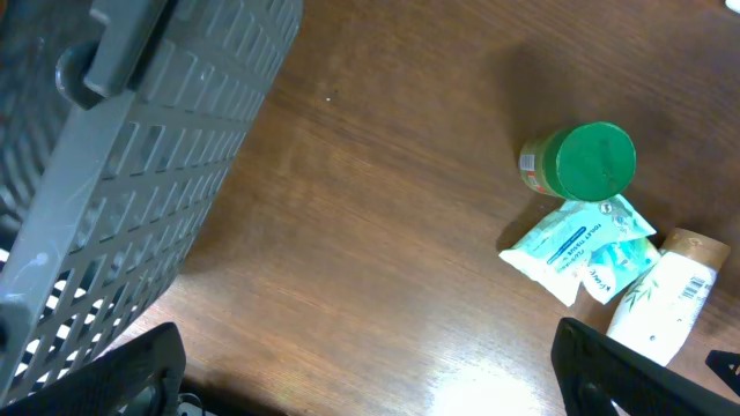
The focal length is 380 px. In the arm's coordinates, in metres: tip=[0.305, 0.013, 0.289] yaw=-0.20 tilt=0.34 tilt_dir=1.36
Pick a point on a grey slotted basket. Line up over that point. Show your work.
Grey slotted basket: pixel (145, 150)
Going straight down, the gripper lands at: (370, 209)
Error right in the picture ~ -0.109 m
Error up in the picture ~ 0.051 m
Picture right, in the arm's axes = (cos(yaw), sin(yaw)) = (cos(-0.20), sin(-0.20)) = (0.980, -0.199)
Picture up, in the arm's axes = (-sin(yaw), cos(yaw)) = (0.199, 0.980)
Move = error right * picture right + error up * picture up = -0.109 * (0.980, -0.199) + 0.051 * (0.199, 0.980) = (-0.097, 0.072) m
Target = tip + move = (0.305, 0.013) + (-0.097, 0.072) = (0.208, 0.085) m
Distance to move = sqrt((-0.097)**2 + 0.072**2) = 0.121 m
Lined up already (within 0.02 m)? 0.121 >= 0.02, so no
